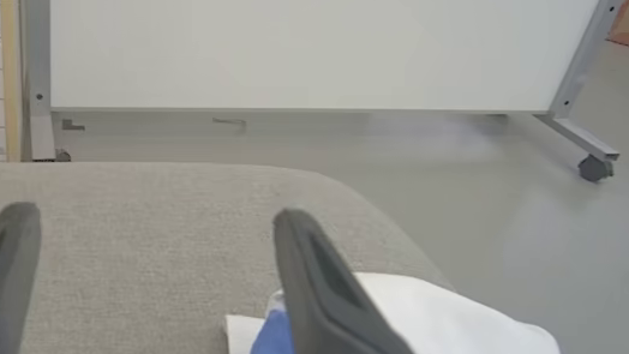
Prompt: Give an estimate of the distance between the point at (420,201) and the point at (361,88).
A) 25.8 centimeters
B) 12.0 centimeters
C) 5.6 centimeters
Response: A) 25.8 centimeters

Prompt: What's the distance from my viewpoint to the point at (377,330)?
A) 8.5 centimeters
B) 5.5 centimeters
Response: A) 8.5 centimeters

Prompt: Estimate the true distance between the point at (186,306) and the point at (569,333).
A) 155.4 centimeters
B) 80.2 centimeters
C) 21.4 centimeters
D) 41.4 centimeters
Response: B) 80.2 centimeters

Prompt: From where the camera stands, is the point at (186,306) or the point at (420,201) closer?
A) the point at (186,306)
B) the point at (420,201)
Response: A) the point at (186,306)

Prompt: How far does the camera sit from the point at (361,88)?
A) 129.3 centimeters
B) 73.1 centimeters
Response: A) 129.3 centimeters

